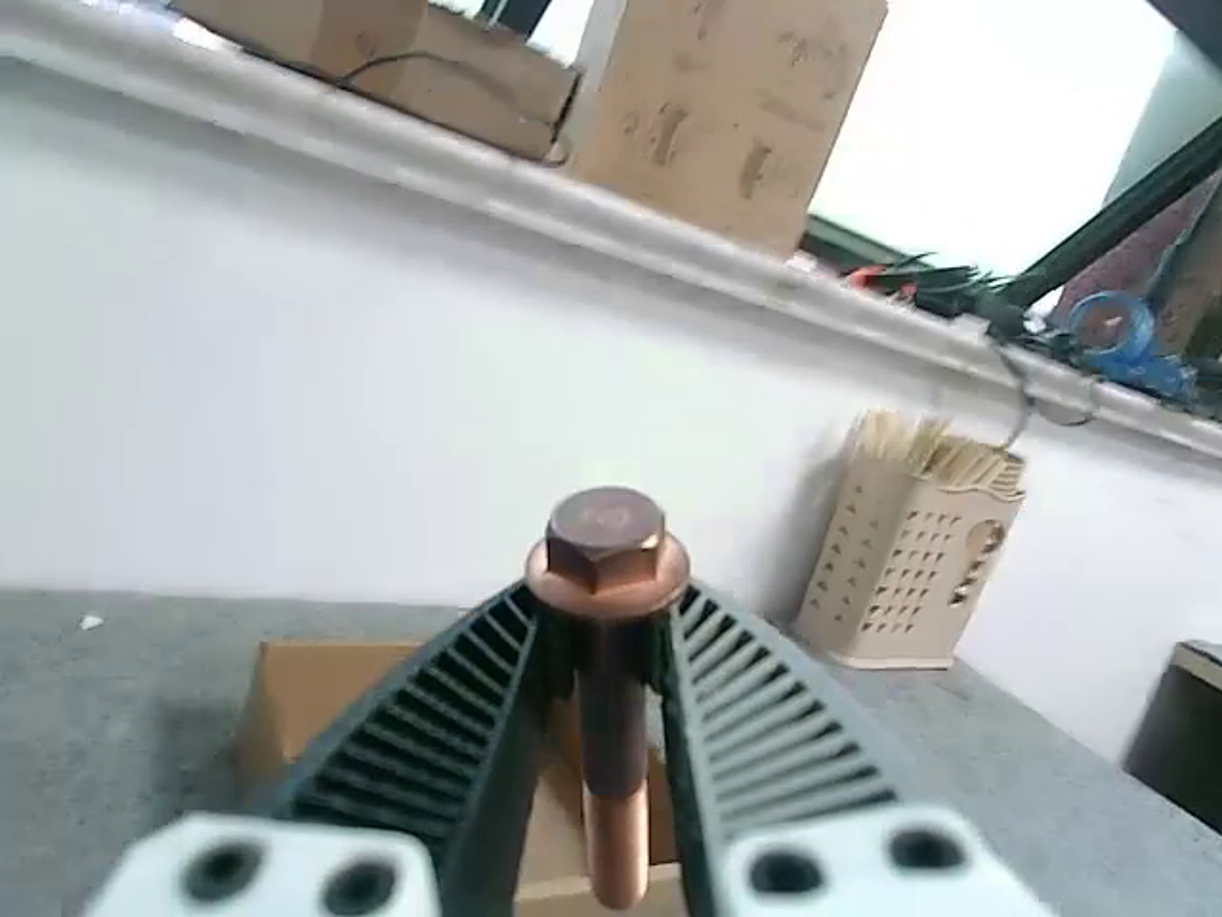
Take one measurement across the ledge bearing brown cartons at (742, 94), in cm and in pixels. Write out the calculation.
True span ≈ 15.3 cm
Endpoints: (585, 35), (837, 131)
Span in the image = √((837 - 585)² + (131 - 35)²) = 270 px
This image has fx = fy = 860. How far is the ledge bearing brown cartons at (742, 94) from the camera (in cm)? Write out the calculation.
Depth = focal length · true span / span in the image = 860 · 15.3 / 270 = 48.7 cm
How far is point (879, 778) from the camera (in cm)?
8.4
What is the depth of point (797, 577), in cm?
71.2
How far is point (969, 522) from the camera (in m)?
0.68
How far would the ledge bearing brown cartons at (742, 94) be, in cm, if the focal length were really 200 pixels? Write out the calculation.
Depth = focal length · true span / span in the image = 200 · 15.3 / 270 = 11.3 cm
